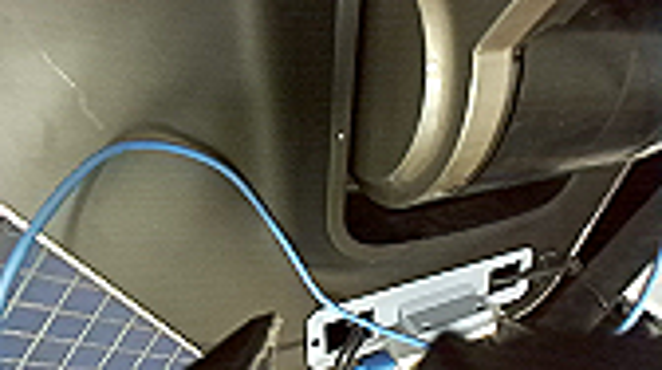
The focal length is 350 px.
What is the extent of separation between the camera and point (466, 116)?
12.2 cm

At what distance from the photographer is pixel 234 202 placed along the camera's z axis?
19.5 cm

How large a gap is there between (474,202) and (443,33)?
177mm

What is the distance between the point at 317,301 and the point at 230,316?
57 millimetres

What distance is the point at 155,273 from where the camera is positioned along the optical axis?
191 millimetres

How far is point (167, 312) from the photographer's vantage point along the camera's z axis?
0.200 meters

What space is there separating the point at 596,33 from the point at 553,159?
0.169 ft

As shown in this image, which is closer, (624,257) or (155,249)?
(155,249)

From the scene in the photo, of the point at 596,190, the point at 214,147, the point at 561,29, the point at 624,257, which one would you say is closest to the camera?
the point at 561,29

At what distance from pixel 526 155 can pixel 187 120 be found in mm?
155

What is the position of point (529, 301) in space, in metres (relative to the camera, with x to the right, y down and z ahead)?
(0.198, 0.104, 0.339)

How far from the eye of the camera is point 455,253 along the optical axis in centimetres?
27.8

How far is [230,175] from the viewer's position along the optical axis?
0.187m

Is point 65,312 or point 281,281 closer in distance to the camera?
point 281,281

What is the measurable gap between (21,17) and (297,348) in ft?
0.762

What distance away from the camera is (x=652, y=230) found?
806 mm

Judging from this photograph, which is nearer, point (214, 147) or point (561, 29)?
point (561, 29)

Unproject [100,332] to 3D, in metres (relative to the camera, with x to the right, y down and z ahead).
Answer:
(-0.352, 0.218, 0.549)

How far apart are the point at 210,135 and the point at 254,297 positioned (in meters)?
0.104

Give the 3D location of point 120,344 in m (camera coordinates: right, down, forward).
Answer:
(-0.335, 0.246, 0.572)

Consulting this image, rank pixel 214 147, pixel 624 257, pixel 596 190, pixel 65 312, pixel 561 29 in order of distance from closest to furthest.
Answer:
pixel 561 29
pixel 214 147
pixel 596 190
pixel 65 312
pixel 624 257

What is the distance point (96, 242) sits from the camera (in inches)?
6.84

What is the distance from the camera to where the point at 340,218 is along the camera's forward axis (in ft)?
0.631
